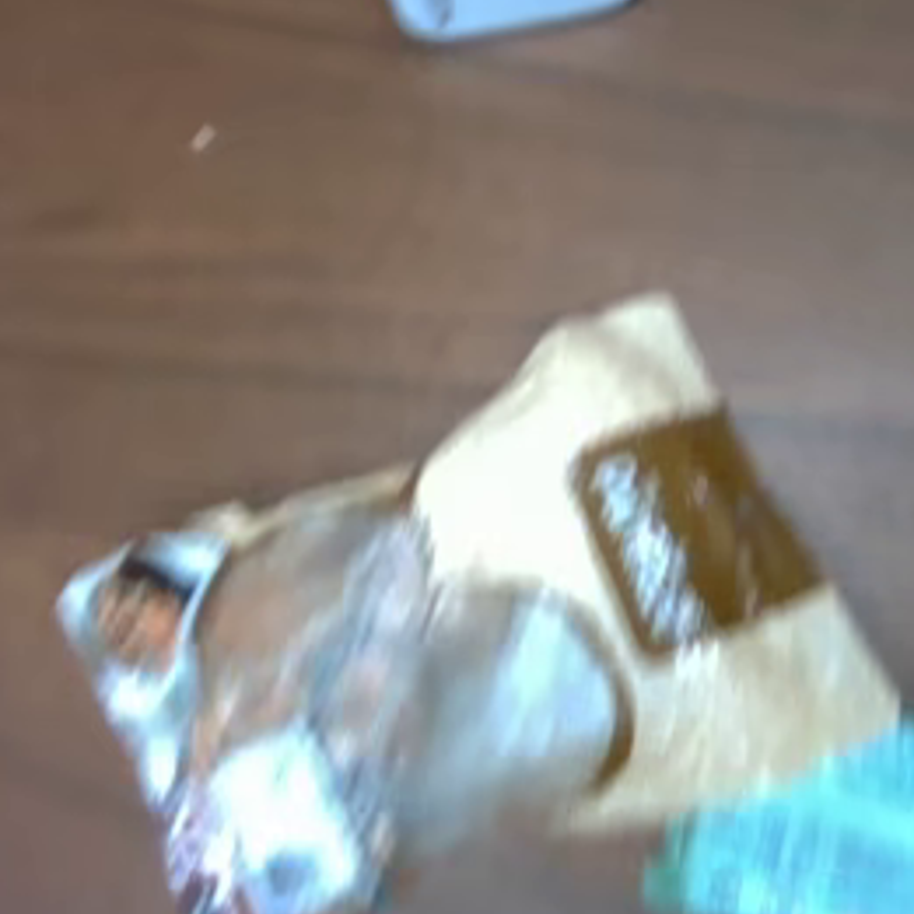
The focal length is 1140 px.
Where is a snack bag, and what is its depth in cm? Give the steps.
Position in the image: (523, 639)
Endpoints: (156, 812), (770, 505)
Span in pixels = sqrt((770 - 156)**2 + (812 - 505)**2) = 686 px
True span ~ 21.7 cm
Depth = focal length * true span / span in pixels = 1140 * 21.7 / 686 = 36.1 cm
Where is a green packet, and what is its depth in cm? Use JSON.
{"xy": [905, 870], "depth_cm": 32.4}
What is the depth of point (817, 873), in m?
0.328
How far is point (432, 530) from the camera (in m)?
0.348
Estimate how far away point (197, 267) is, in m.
0.415
